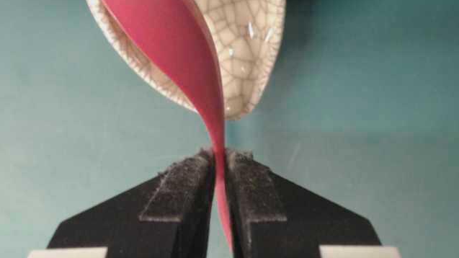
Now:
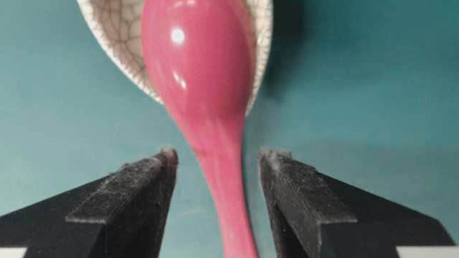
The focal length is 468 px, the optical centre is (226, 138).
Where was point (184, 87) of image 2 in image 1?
moved
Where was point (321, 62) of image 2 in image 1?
[329, 52]
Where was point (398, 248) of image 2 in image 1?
on the gripper
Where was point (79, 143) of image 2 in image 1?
[76, 125]
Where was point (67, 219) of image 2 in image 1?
on the gripper
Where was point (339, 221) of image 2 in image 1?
on the gripper
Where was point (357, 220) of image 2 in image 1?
on the gripper
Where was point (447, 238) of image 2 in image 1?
on the gripper
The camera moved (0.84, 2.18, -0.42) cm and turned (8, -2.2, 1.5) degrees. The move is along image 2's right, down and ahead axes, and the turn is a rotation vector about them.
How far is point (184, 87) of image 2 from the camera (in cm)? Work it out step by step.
Same point in image 1: it moved, so can't triangulate
Depth ≈ 15.6 cm
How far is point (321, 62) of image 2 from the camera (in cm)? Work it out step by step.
Same point in image 1: (329, 52)
Lens distortion: small
With the camera's turn undone = (329, 52) rotated by (-8, 2.2, -1.5) degrees = (345, 115)
Parallax in y = 115 - 62 = 53 px
Pixels from centre = 115 - 138 = -23 px
Depth = (focal length · move down - pixels from centre · move ahead) / parallax = (468 · 2.18 - (-23) · (-0.42)) / 53 = (1020.24 - 9.66) / 53 = 1010.58 / 53 = 19.1 cm
